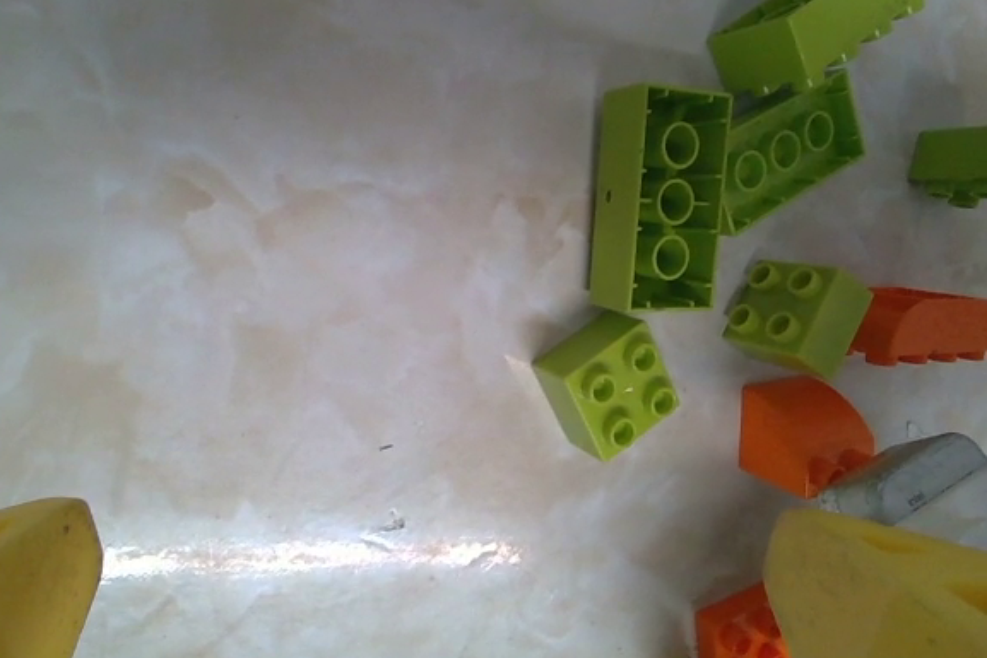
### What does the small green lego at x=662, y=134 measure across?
0.037 metres or so.

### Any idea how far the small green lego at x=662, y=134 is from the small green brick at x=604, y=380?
Close to 0.072 metres.

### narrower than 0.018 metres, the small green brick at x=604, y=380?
No.

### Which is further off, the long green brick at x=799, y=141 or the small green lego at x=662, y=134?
Probably the long green brick.

